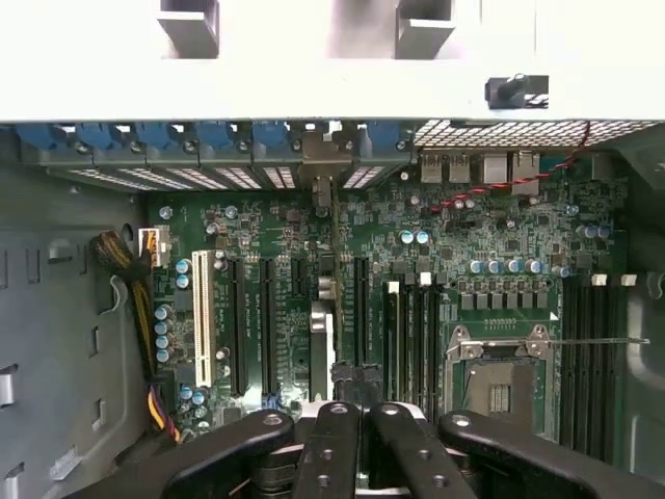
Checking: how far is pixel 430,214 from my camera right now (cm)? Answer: 26.0 cm.
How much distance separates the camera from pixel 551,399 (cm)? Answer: 28.0 cm.
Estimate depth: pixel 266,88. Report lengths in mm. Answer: 115 mm.
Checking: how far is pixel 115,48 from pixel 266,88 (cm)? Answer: 22.1 cm.
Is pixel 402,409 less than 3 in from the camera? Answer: No.
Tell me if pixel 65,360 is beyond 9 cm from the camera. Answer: Yes.
